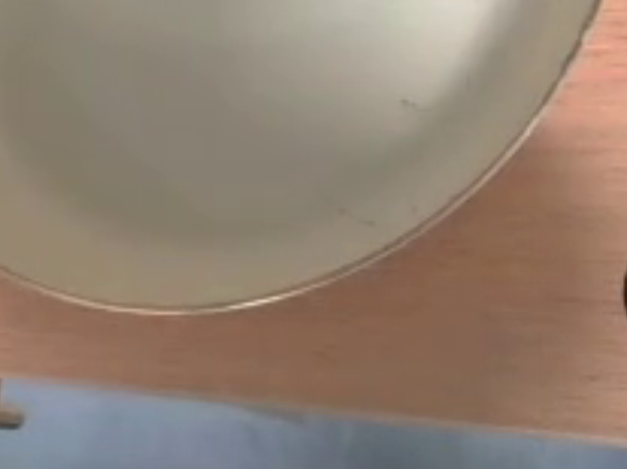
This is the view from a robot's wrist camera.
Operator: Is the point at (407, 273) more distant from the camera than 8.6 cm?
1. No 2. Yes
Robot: 2
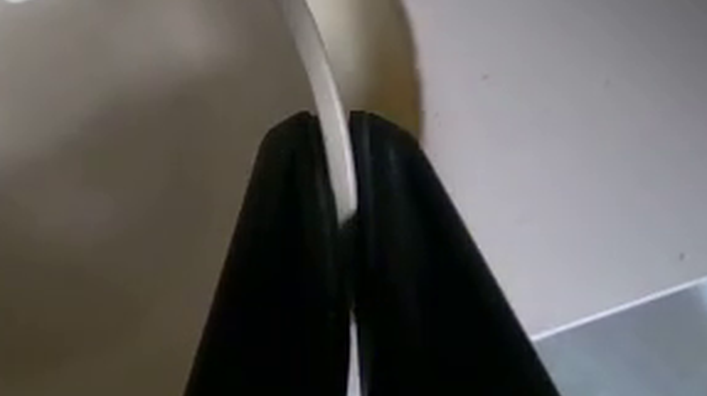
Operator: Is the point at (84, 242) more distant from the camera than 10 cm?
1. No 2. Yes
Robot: 2
